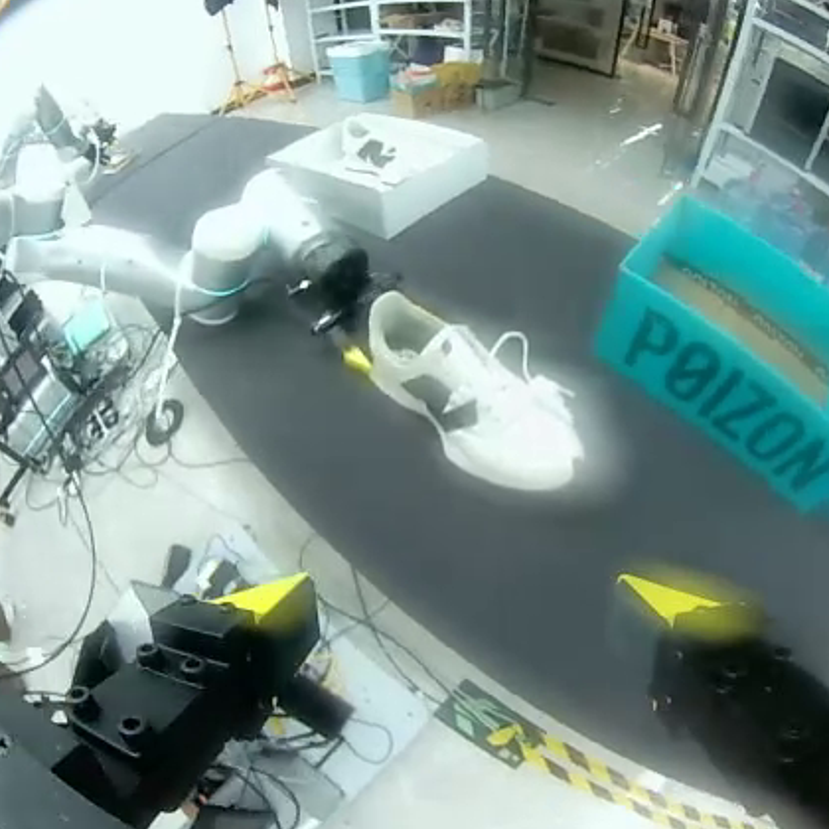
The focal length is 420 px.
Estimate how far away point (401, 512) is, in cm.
44.5
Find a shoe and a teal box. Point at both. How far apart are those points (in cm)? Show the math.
Shoe: at (508, 431), depth ≈ 42.3 cm
Teal box: at (709, 299), depth ≈ 59.5 cm
Offset in the image plane ≈ 42.9 cm
Depth offset = 59.5 - 42.3 = 17.2 cm
Distance = sqrt(offset in the image plane^2 + depth offset^2) = sqrt(42.9^2 + 17.2^2) = 46.2 cm
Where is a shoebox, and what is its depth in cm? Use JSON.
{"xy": [437, 164], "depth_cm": 62.4}
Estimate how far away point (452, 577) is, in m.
0.41
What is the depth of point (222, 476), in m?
1.25
